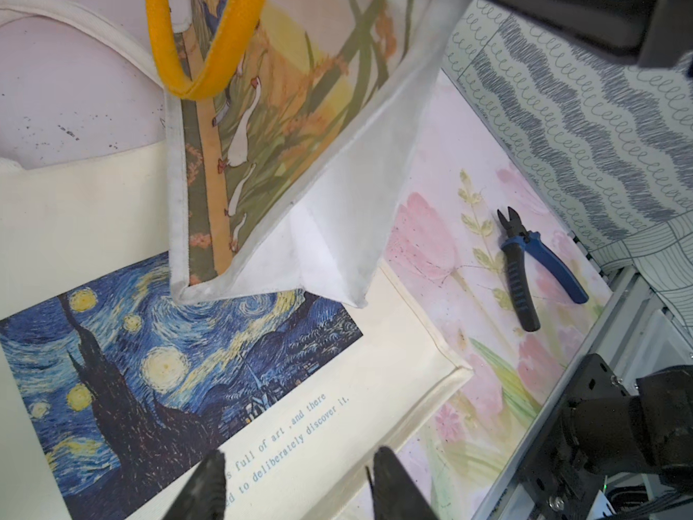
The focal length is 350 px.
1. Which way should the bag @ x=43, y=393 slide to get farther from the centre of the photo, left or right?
Left.
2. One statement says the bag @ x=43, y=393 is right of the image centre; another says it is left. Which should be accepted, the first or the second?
The second.
